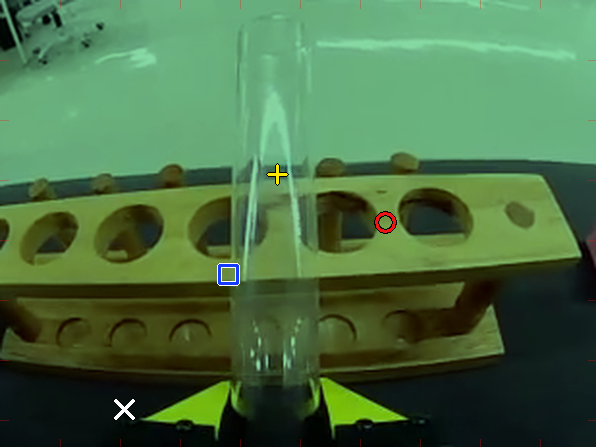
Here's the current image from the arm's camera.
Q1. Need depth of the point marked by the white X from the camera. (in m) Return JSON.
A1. {"estimate_m": 0.15}

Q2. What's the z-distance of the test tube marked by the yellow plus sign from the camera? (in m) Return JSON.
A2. {"estimate_m": 0.10}

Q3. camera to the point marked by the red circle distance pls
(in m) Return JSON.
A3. {"estimate_m": 0.11}

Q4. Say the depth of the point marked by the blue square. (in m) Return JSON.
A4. {"estimate_m": 0.10}

